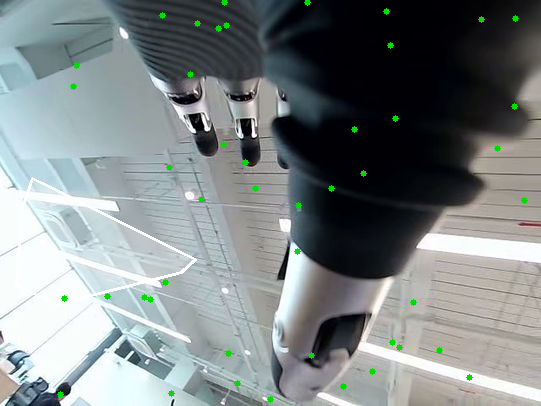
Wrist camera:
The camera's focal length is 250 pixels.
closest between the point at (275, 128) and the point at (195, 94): point at (275, 128)
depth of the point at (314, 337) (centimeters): 11.3
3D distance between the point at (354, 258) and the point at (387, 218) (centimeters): 1.3
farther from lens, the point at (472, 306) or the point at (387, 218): point at (472, 306)
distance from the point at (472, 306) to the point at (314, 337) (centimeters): 241.3
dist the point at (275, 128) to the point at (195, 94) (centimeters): 6.0
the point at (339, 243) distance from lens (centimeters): 6.1
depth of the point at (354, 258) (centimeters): 6.1
